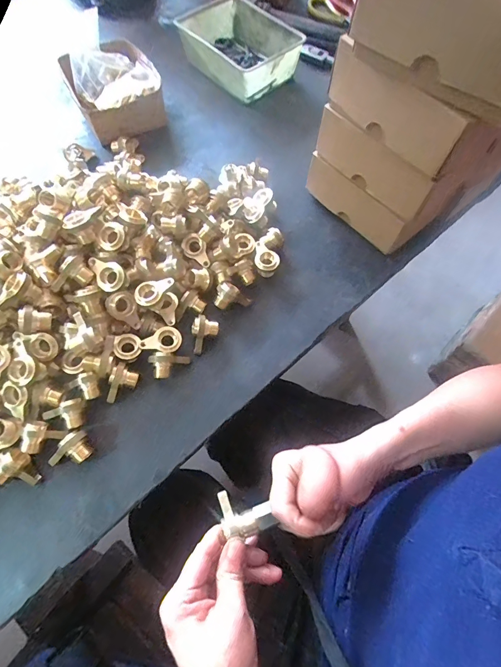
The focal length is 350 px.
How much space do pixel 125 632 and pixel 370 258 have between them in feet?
2.668

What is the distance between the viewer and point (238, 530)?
0.965ft

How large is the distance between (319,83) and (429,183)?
1.311ft

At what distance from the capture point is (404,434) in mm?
335

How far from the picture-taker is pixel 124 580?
2.375ft

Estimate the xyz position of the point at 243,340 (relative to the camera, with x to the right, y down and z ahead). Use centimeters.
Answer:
(-0.9, 0.9, 44.7)

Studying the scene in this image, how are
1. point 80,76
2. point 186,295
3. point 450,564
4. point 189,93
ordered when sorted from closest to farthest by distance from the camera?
1. point 450,564
2. point 186,295
3. point 80,76
4. point 189,93

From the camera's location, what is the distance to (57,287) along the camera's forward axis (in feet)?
1.254

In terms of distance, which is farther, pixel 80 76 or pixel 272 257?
pixel 80 76

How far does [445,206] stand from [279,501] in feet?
1.587

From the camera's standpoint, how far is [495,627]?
188mm

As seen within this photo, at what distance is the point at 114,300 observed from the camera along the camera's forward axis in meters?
0.385

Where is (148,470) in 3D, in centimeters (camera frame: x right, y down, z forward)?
(-10.8, 14.6, 37.8)

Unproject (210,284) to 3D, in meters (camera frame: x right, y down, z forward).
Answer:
(-0.051, -0.062, 0.447)

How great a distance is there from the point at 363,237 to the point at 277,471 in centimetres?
34.6

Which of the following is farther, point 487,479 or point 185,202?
point 185,202

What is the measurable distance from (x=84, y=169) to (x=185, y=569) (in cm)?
51.4

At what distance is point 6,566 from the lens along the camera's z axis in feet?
1.092

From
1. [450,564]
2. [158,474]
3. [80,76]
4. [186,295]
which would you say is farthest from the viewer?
[80,76]

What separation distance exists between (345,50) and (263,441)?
1.585 feet

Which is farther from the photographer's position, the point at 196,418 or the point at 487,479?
the point at 196,418

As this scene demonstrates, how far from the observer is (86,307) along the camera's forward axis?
1.241 feet

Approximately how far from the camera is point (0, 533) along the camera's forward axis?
0.345 m
